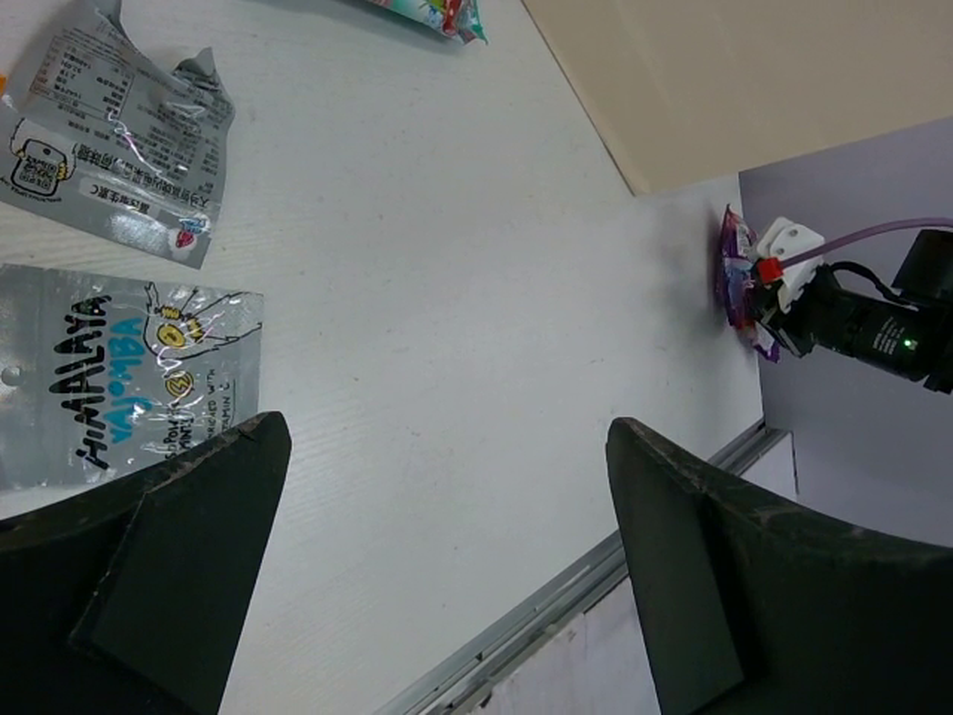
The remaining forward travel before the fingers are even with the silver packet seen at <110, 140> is 15.2 centimeters.
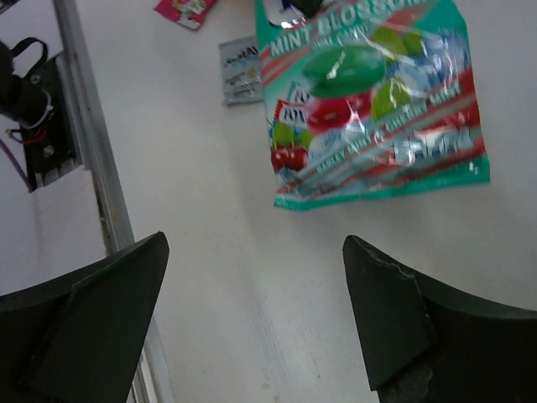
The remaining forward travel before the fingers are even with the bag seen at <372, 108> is 8.3 centimeters.
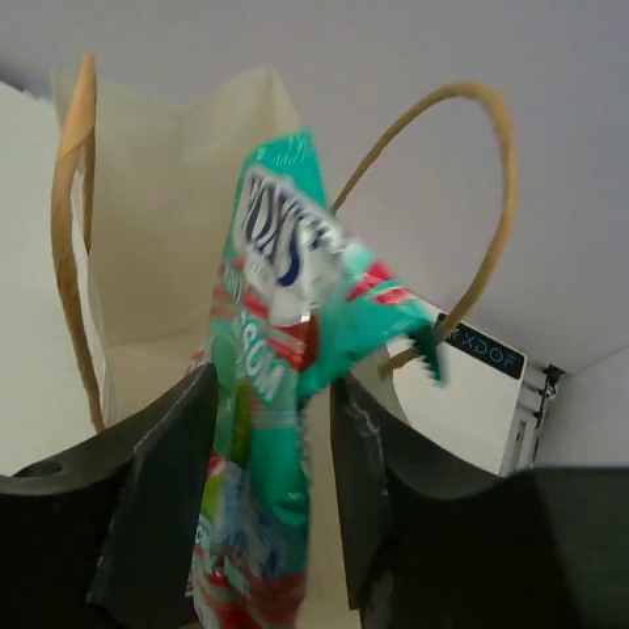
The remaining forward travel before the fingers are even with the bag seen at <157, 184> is 16.9 centimeters.
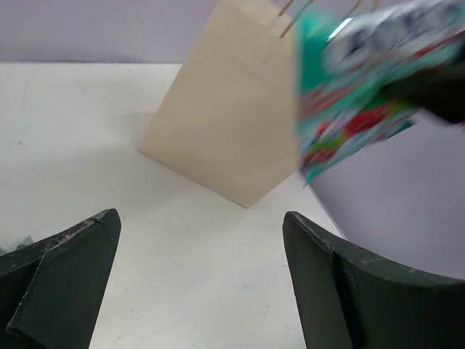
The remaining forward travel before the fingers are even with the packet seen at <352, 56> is 10.0 centimeters.
